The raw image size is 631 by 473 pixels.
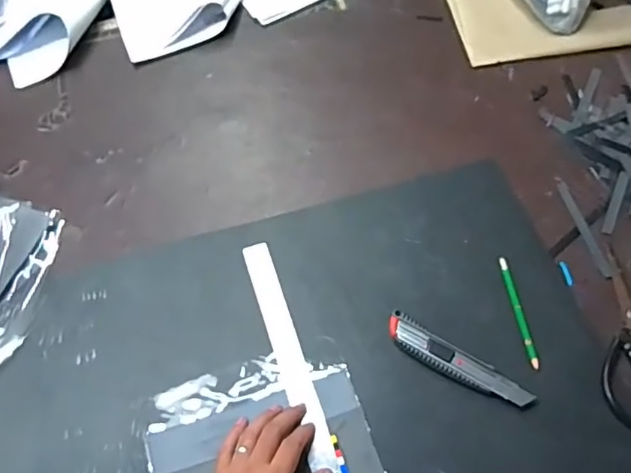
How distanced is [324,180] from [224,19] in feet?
1.10

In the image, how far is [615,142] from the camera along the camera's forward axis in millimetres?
742

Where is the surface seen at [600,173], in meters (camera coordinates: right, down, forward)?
(0.364, -0.075, 0.711)

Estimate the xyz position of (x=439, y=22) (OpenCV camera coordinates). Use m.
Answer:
(0.190, -0.318, 0.888)

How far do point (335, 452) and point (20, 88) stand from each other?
2.321ft

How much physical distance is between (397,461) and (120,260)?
0.40 m

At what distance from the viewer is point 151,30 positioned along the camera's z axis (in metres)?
0.89

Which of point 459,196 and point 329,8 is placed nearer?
point 459,196

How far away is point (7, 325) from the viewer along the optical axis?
0.62 metres

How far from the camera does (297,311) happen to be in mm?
624

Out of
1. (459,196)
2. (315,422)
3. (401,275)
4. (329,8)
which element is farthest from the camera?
(329,8)

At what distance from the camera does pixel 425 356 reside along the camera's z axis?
57.3 centimetres

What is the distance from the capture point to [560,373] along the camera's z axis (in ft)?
1.84

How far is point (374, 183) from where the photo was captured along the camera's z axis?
0.72 metres

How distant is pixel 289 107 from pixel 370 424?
18.43 inches

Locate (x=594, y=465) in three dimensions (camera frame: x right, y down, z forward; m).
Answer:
(0.277, 0.228, 0.514)

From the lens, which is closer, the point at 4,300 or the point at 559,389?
the point at 559,389

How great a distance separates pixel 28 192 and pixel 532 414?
2.189 feet

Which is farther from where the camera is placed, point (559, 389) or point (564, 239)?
point (564, 239)

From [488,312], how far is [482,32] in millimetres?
464

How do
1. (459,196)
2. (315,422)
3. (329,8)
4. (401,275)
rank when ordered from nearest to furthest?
(315,422)
(401,275)
(459,196)
(329,8)

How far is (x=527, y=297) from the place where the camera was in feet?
2.02

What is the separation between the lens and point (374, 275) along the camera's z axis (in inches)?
25.00
